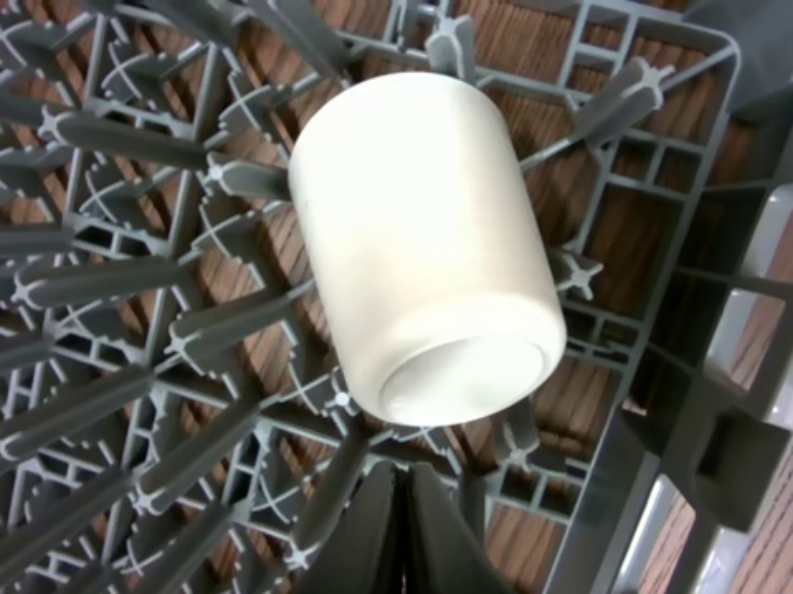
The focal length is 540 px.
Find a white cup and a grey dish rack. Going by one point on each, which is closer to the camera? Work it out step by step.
White cup: pixel (423, 248), depth ≈ 12.5 cm
Grey dish rack: pixel (43, 330), depth ≈ 24.8 cm
Depths: 12.5 < 24.8
Answer: white cup
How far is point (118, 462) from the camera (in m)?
0.257
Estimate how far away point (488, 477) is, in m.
0.232
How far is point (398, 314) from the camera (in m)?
0.122
